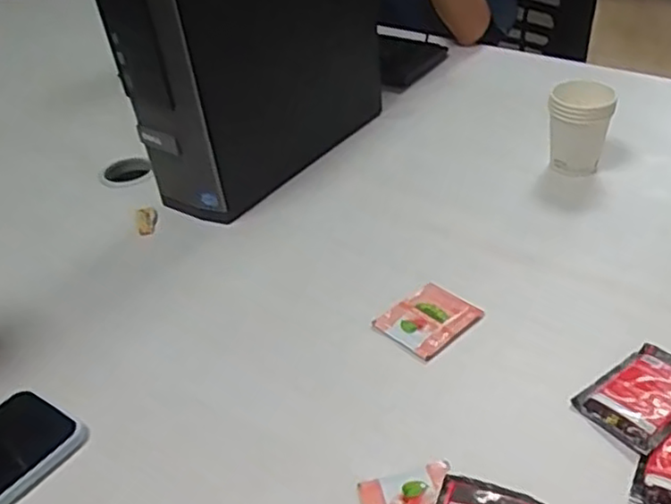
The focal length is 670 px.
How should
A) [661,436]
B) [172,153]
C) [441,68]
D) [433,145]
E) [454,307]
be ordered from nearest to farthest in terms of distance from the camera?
[661,436] < [454,307] < [172,153] < [433,145] < [441,68]

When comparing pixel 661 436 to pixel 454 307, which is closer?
pixel 661 436

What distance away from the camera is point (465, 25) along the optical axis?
3.324 feet

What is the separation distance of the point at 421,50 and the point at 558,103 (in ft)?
1.11

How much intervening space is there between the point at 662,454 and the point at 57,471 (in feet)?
1.40

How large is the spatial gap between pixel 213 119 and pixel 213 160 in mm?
41

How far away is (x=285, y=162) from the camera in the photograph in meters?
0.77

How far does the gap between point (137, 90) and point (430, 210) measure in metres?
0.31

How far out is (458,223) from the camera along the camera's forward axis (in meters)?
0.69

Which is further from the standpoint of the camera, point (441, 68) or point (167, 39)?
point (441, 68)

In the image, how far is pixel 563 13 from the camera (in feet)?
4.45

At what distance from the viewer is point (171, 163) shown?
2.312 feet

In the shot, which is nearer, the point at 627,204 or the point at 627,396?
the point at 627,396

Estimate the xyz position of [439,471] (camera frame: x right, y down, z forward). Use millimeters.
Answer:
(72, 152, 454)

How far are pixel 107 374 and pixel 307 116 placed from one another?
36.7 cm

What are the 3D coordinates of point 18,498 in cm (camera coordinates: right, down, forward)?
(-21.8, 17.0, 47.4)

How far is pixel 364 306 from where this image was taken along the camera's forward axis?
59.3 centimetres

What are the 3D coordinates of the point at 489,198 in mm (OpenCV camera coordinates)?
(165, -57, 716)

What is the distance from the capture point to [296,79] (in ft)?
2.41

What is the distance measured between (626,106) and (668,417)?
1.457 ft

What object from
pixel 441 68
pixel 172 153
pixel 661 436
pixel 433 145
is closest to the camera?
pixel 661 436

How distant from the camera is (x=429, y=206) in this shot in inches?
27.38

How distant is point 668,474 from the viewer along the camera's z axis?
429 mm
